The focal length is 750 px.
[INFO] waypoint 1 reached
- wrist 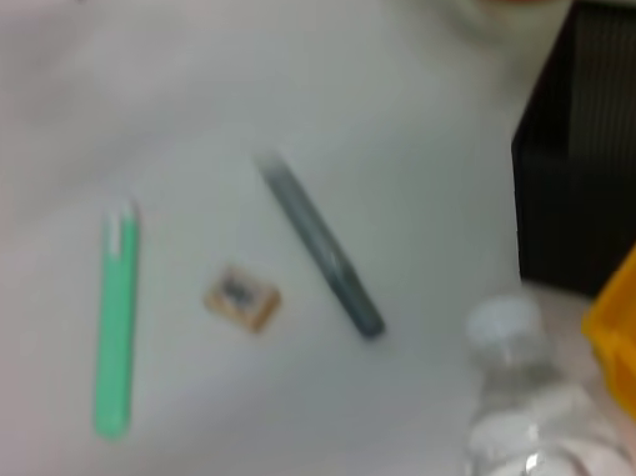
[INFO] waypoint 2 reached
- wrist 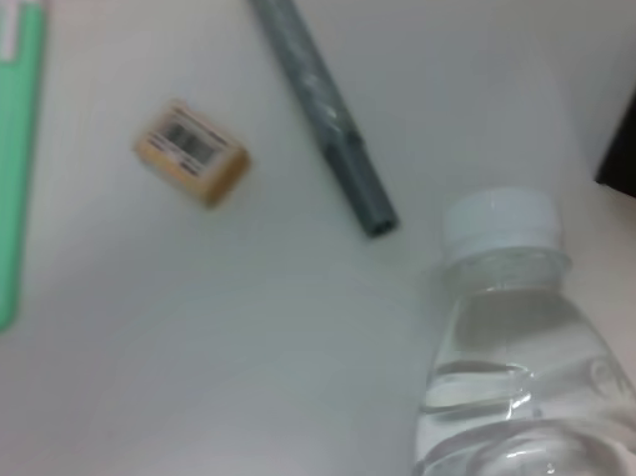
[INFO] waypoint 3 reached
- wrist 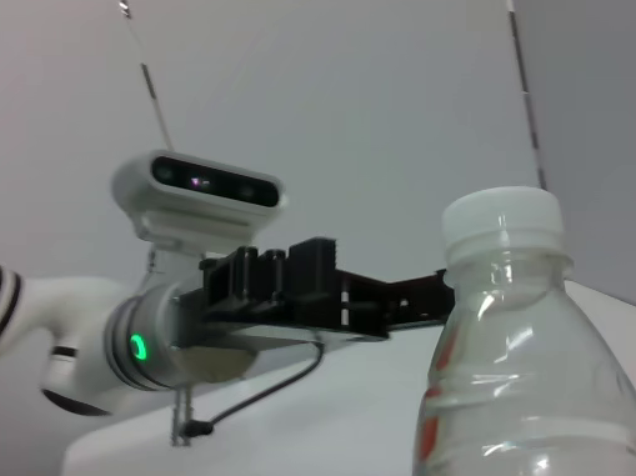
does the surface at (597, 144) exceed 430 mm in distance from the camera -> Yes
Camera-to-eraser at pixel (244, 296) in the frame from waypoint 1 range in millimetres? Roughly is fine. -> 356
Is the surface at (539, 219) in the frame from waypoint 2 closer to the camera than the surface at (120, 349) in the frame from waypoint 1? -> Yes
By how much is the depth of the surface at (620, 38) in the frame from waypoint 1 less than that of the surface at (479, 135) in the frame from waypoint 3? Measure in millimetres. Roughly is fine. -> 568
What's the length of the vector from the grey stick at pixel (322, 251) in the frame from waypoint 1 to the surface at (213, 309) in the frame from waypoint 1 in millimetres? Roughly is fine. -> 62
